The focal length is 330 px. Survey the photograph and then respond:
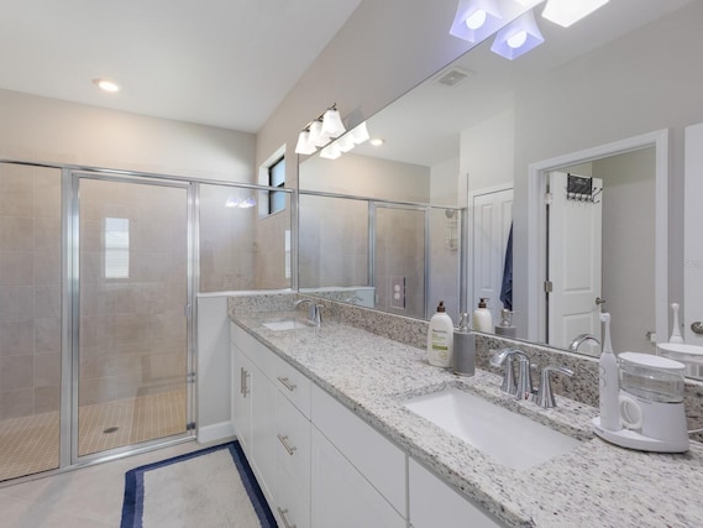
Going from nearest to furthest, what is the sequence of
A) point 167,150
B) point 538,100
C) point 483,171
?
point 538,100 < point 483,171 < point 167,150

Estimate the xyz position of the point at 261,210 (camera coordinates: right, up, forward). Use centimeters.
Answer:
(-79, 46, 285)

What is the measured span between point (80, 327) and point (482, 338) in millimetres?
2427

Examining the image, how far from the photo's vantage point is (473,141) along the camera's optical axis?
1290 mm

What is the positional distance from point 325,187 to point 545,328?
5.33 ft

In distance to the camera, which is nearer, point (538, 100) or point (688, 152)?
point (688, 152)

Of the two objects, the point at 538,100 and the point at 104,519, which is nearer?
the point at 538,100

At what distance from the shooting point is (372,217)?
194cm

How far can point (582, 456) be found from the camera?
2.16ft

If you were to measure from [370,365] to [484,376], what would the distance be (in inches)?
14.7

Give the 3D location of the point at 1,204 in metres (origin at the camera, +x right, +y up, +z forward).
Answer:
(-2.62, 0.44, 2.34)

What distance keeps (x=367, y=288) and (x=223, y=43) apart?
1.81 meters

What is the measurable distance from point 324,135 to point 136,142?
1947 mm

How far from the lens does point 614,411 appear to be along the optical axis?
2.37ft

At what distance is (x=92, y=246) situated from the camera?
2.20 meters

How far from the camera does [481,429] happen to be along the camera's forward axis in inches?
36.5

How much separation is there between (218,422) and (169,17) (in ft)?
8.33

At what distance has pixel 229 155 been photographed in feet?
10.9

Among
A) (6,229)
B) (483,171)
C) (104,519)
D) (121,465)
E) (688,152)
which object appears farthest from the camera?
(6,229)

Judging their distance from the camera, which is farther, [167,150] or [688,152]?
[167,150]

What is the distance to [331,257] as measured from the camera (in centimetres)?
230

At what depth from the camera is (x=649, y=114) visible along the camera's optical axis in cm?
82

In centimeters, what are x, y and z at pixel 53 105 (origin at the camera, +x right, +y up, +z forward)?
(-242, 128, 256)
